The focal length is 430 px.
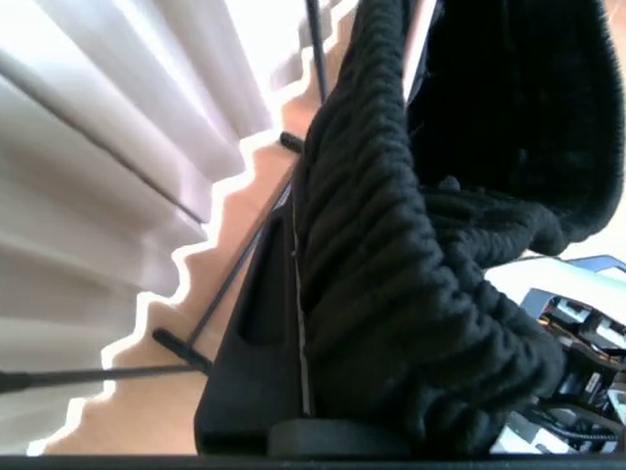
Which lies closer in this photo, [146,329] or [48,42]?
[48,42]

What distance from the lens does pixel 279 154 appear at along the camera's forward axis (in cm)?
149.7

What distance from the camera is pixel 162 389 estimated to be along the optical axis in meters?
1.344

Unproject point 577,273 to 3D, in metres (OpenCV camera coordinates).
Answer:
(0.582, 0.086, 0.971)

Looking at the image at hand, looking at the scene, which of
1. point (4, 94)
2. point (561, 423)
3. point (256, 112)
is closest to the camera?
point (4, 94)

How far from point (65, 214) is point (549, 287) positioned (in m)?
1.031

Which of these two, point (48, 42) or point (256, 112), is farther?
point (256, 112)

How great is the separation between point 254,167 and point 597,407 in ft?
3.768

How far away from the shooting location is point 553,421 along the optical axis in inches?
36.24

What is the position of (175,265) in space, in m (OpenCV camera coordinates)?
(-0.438, 0.098, 1.325)

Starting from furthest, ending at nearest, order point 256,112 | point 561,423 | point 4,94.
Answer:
point 256,112 > point 561,423 > point 4,94

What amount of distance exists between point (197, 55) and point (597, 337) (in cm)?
110.1

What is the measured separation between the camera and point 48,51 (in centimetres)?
60.4

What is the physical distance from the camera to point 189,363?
4.322 ft

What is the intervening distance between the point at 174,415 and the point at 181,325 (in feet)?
0.920

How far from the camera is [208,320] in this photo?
138.0 centimetres

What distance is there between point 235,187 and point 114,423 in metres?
0.877

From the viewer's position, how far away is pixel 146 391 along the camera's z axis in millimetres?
1348

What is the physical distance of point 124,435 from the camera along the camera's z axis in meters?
1.318

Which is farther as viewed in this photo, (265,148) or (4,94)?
(265,148)

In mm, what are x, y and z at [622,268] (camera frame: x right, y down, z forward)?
(681, 74, 972)

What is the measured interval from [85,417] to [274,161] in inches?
42.03

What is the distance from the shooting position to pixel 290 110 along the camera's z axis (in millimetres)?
1498
